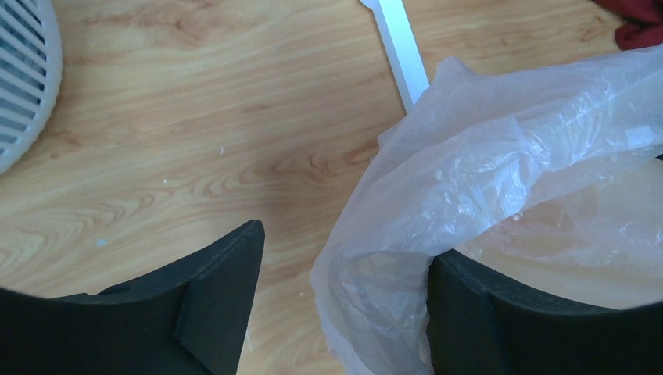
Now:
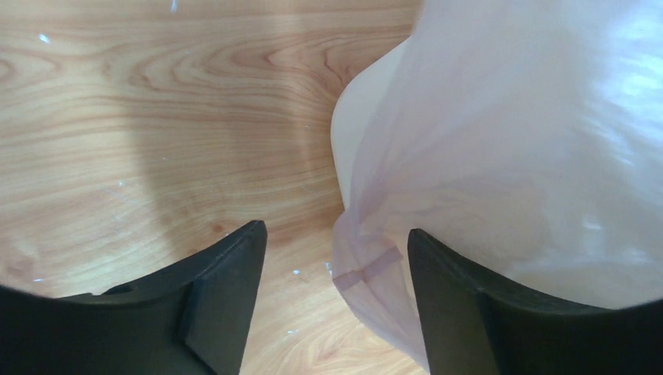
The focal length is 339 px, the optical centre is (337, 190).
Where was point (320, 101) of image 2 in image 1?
[309, 187]
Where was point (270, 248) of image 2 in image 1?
[283, 279]
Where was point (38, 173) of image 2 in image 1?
[164, 247]
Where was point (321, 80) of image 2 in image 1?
[309, 174]
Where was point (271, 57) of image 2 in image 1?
[277, 167]
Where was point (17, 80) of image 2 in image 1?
[154, 203]
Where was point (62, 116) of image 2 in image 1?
[173, 217]
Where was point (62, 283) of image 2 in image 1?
hidden
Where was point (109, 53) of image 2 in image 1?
[192, 182]
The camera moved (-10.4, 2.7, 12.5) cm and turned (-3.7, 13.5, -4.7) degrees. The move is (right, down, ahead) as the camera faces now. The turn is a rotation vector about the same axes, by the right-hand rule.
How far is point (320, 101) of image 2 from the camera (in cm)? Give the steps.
Match in image 1: (309, 187)
Lens distortion: small
Corrected for the turn = (309, 187) rotated by (3.7, -13.5, 4.7) degrees = (227, 158)
Parallax in x = 227 - 320 = -93 px
Pixels from centre = 227 - 337 = -110 px
Depth = (focal length * move right - pixels from centre * move ahead) / parallax = (339 * (-10.4) - (-110) * 12.5) / (-93) = (-3525.6 - (-1375)) / (-93) = -2150.6 / (-93) = 23.1 cm
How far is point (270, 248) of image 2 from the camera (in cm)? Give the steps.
Match in image 1: (283, 279)
Lens distortion: small
Corrected for the turn = (283, 279) rotated by (3.7, -13.5, 4.7) degrees = (191, 253)
Parallax in x = 191 - 270 = -79 px
Pixels from centre = 191 - 337 = -146 px
Depth = (focal length * move right - pixels from centre * move ahead) / parallax = (339 * (-10.4) - (-146) * 12.5) / (-79) = (-3525.6 - (-1825)) / (-79) = -1700.6 / (-79) = 21.5 cm
